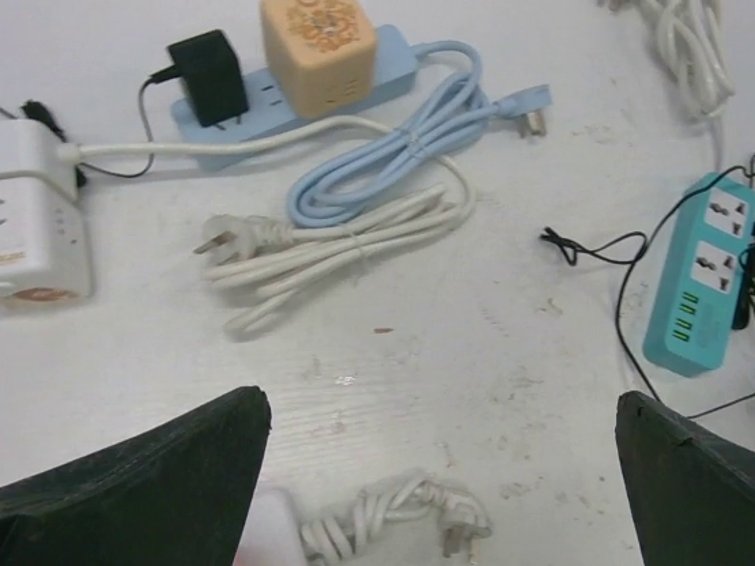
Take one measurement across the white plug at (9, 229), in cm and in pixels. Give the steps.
True size ≈ 6.6 cm
Edge pixels: (6, 179), (15, 300)
Apparent size = √((15 − 6)² + (300 − 179)²) = 121 px
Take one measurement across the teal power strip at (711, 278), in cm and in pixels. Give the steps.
True size ≈ 5.7 cm
Edge pixels: (665, 266), (740, 286)
Apparent size = √((740 − 665)² + (286 − 266)²) = 78 px
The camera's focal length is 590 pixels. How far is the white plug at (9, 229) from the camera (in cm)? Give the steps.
Depth = focal length × true size / apparent size = 590 × 6.6 / 121 = 32.2 cm
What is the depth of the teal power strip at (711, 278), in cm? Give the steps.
Depth = focal length × true size / apparent size = 590 × 5.7 / 78 = 43.1 cm
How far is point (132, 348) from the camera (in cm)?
36.9
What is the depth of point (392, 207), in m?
0.390
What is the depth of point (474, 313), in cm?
42.4
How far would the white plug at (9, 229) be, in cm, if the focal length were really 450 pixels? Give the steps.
Depth = focal length × true size / apparent size = 450 × 6.6 / 121 = 24.5 cm
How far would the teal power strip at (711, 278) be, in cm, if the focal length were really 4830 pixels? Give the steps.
Depth = focal length × true size / apparent size = 4830 × 5.7 / 78 = 353.0 cm
